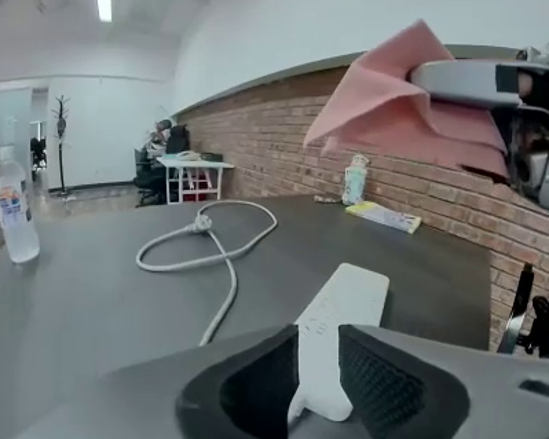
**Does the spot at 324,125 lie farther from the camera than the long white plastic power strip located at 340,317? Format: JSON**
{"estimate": false}

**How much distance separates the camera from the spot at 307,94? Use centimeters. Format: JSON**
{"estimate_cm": 116.6}

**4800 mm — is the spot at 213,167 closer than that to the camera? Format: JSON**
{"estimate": true}

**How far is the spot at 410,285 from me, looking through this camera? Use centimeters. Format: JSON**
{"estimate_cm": 32.5}

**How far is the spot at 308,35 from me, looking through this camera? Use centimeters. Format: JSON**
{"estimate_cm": 92.8}

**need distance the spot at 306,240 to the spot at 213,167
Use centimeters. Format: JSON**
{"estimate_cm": 170.1}

